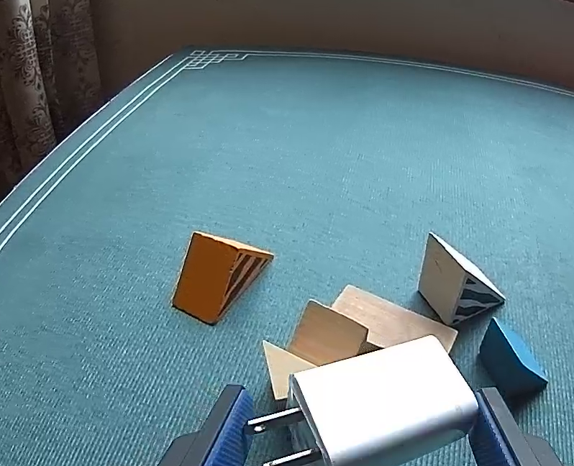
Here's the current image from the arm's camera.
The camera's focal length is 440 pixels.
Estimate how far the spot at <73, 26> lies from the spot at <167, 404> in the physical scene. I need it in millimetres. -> Close to 708 mm.
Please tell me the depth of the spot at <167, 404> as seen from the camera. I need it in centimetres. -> Depth: 18.4 cm.
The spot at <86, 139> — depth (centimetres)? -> I'd estimate 39.6 cm.
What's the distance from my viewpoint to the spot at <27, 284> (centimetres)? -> Roughly 24.8 cm.
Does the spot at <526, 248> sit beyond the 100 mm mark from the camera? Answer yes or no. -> yes
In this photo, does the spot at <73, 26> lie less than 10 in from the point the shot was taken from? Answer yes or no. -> no
